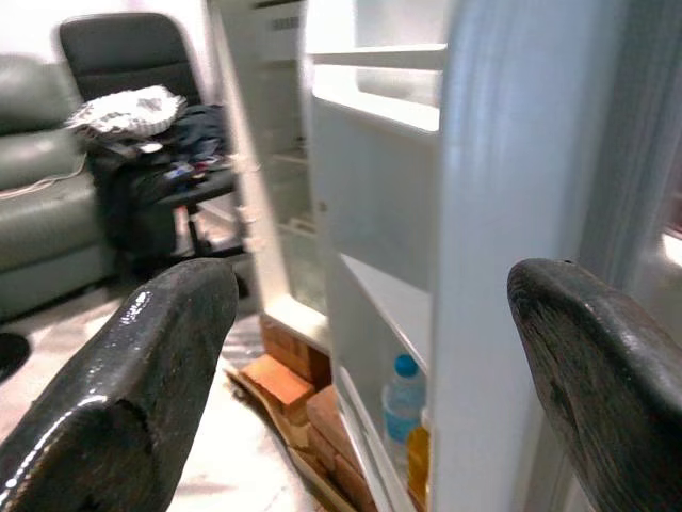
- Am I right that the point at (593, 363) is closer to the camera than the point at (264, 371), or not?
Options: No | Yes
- Yes
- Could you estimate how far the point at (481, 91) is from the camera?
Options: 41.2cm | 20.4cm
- 20.4cm
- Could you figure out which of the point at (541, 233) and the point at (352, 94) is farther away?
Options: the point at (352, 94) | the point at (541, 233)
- the point at (352, 94)
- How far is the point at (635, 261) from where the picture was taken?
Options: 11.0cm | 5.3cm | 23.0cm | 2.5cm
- 23.0cm
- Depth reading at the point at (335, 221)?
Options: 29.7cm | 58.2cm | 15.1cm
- 58.2cm
